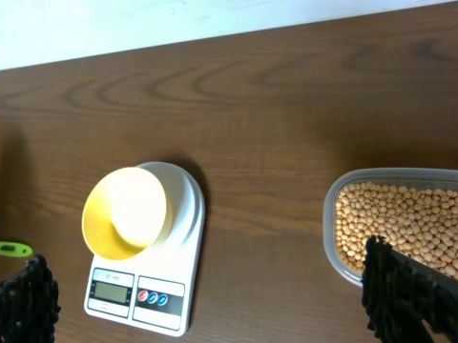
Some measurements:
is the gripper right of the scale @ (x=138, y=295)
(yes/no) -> yes
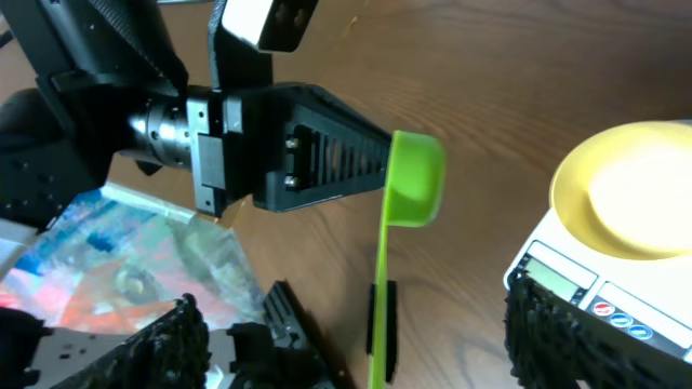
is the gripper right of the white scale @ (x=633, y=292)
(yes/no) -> no
